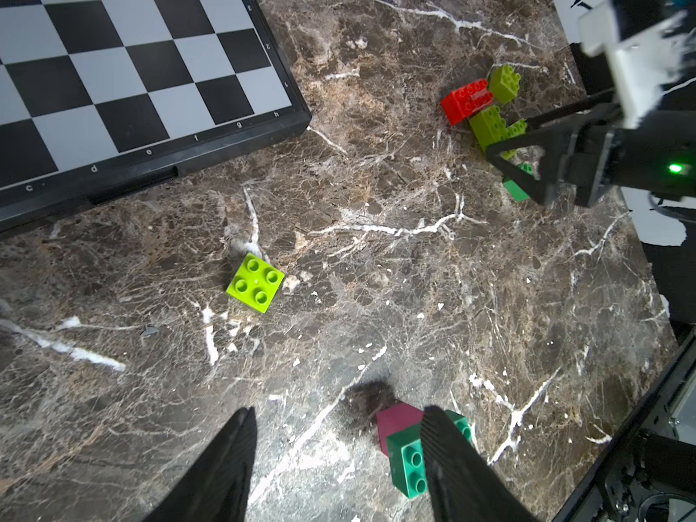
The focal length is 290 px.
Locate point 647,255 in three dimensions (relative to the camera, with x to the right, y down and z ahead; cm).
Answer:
(57.7, -1.1, 59.6)

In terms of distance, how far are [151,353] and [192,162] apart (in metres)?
0.126

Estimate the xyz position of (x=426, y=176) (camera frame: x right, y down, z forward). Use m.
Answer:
(0.086, -0.089, 0.329)

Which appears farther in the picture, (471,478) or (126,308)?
(126,308)

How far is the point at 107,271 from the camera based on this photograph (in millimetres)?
187

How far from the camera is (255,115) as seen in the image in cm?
21.8

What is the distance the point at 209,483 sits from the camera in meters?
0.064

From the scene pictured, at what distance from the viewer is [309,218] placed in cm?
25.8

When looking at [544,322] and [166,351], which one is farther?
[544,322]

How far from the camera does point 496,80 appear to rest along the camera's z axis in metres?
0.395

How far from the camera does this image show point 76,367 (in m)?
0.174

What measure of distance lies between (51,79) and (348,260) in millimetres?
230

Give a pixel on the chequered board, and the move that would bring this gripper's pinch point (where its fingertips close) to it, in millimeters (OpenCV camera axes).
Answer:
[81, 89], offset (-159, -147, 72)

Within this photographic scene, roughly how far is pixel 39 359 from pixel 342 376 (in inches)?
7.97

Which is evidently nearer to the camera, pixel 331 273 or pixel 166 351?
pixel 166 351

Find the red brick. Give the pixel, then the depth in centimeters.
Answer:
(465,101), 34.8 centimeters

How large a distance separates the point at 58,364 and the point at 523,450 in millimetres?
428

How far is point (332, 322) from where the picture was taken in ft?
0.839

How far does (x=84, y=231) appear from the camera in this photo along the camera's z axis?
184mm
